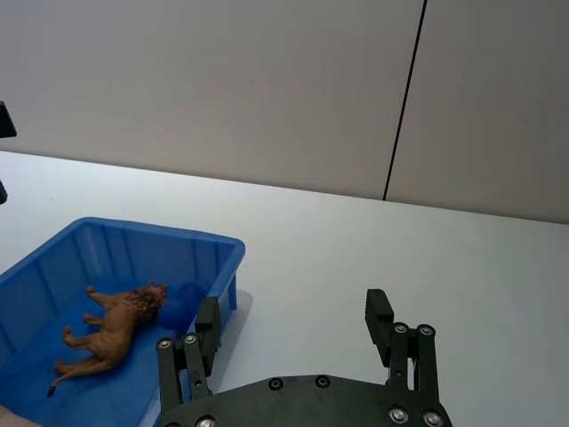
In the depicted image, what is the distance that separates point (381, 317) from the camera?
0.513 ft

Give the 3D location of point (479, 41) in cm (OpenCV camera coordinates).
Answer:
(25.6, -22.5, 45.3)

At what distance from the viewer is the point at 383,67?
0.491 meters

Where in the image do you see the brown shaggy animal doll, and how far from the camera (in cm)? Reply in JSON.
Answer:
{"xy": [111, 328], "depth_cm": 29.7}

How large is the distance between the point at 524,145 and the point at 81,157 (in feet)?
2.444

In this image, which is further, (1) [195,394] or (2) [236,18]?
(2) [236,18]

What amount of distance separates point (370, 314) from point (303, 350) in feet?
0.587

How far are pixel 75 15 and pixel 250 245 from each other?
17.66 inches

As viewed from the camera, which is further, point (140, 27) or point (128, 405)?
point (140, 27)

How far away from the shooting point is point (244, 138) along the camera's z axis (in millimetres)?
582

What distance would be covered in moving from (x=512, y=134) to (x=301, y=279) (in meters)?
0.373

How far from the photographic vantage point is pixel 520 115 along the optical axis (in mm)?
484

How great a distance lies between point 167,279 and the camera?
0.373m

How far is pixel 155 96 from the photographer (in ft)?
1.881

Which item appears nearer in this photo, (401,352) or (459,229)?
(401,352)

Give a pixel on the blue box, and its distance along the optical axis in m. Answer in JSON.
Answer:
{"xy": [159, 231], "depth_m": 0.345}

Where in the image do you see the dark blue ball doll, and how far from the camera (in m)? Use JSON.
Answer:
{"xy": [182, 302], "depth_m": 0.360}

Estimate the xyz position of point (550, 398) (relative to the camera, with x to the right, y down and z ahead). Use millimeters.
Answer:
(224, 155, 292)

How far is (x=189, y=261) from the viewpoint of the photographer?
35.4 cm

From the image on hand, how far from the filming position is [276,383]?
118mm
